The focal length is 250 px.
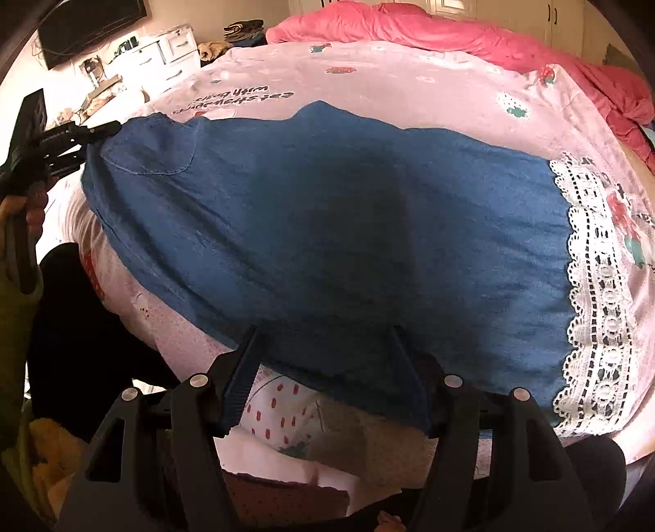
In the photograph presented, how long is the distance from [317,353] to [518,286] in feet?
0.362

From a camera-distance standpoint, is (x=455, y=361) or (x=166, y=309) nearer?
(x=455, y=361)

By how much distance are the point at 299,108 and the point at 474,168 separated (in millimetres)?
221

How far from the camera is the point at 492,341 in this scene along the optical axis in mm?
97

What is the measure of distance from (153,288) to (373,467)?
172 mm

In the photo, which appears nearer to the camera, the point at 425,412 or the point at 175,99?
the point at 425,412

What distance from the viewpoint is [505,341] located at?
0.095 meters

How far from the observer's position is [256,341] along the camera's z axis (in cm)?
10.3

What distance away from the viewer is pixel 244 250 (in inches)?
5.46

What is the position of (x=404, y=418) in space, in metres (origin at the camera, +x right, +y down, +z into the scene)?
(0.035, 0.066, 0.094)

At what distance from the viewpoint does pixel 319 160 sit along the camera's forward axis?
0.162 meters

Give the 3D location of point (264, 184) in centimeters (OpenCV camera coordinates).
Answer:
(-4.1, -5.6, 15.8)

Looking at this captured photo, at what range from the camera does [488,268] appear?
0.371 feet

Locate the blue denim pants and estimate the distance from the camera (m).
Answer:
[327,213], 0.142 m

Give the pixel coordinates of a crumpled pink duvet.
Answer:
(470, 32)

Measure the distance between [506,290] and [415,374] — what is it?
0.240 ft

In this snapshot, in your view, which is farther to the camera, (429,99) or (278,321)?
(429,99)

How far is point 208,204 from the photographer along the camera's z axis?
15.7 centimetres

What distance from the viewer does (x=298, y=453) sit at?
0.368 ft
